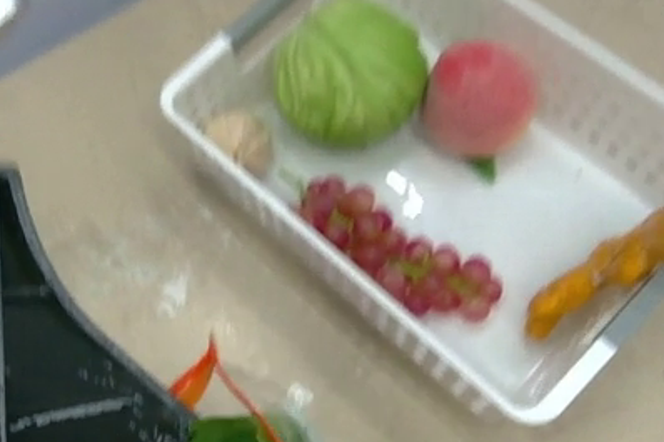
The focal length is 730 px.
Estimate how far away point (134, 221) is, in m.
0.521
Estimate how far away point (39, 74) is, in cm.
57.2
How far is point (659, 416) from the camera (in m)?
0.442
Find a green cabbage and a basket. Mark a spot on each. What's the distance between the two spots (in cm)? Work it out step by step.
Green cabbage: at (351, 60), depth ≈ 44.6 cm
Basket: at (619, 147), depth ≈ 46.8 cm
Difference across the image ≈ 18.5 cm
Depth difference = 46.8 − 44.6 = 2.2 cm
Distance = √(difference across the image² + depth difference²) = √(18.5² + 2.2²) = 18.6 cm
